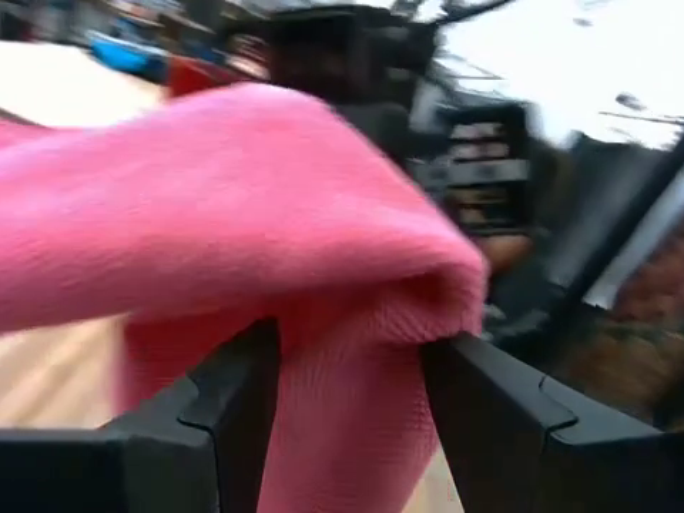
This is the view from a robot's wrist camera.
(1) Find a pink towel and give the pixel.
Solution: [345, 399]
